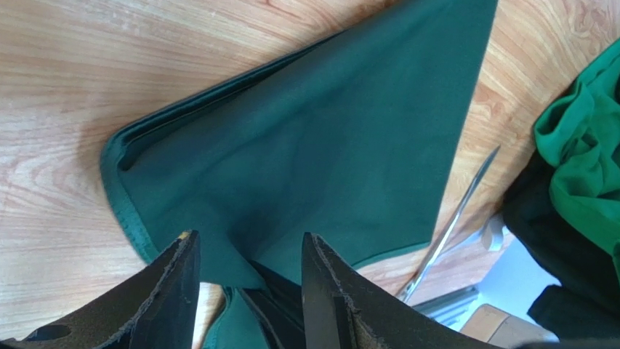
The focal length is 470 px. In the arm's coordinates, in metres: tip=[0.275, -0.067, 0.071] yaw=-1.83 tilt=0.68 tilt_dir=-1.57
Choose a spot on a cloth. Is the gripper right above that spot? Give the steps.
Cloth: pixel (309, 148)
Where the gripper would land: (153, 147)
Error right in the image ≈ 0.090 m
Error up in the image ≈ -0.043 m
Image right, in the arm's axes = (cos(yaw), sin(yaw)) = (cos(-1.83), sin(-1.83)) = (-0.256, -0.967)
Image up, in the arm's axes = (-sin(yaw), cos(yaw)) = (0.967, -0.256)
Move = error right × image right + error up × image up = 0.090 × (-0.256, -0.967) + (-0.043) × (0.967, -0.256) = (-0.065, -0.076) m
Target = tip + move = (0.275, -0.067) + (-0.065, -0.076) = (0.210, -0.143) m
Length of the move = √((-0.065)² + (-0.076)²) = 0.100 m
Lined up (within 0.02 m)? 0.100 ≥ 0.02, so no
